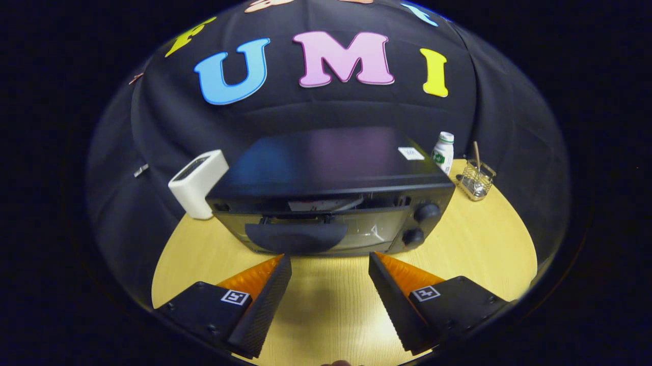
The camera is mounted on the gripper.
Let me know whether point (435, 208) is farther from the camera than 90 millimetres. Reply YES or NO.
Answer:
YES.
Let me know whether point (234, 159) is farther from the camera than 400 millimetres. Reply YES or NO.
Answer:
YES.
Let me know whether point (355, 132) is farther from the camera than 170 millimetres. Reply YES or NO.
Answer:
YES.
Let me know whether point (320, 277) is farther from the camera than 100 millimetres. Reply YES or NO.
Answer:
YES.
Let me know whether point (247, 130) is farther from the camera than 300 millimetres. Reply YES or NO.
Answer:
YES.
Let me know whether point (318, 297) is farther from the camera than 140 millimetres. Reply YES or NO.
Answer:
YES.
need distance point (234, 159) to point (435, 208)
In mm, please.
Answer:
783
